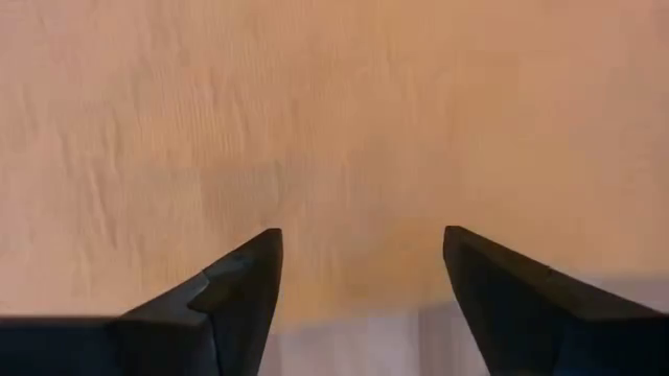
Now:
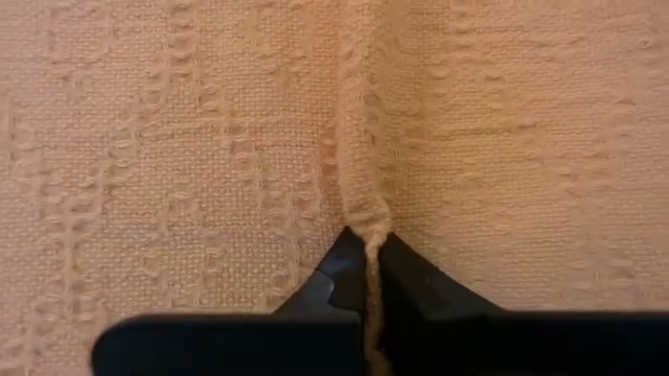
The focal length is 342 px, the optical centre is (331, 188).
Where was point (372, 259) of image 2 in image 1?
on the gripper
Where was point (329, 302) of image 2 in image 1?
on the gripper
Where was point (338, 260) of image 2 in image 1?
on the gripper
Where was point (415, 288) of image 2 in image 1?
on the gripper
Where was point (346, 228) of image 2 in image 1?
on the gripper
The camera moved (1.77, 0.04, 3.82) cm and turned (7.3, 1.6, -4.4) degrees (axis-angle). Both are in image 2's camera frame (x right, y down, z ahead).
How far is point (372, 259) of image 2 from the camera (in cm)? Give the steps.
Same point in image 1: it moves with the camera, so can't triangulate
Depth by eye ≈ 8.8 cm
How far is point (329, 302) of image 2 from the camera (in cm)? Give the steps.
Same point in image 1: it moves with the camera, so can't triangulate
Depth by eye ≈ 6.1 cm
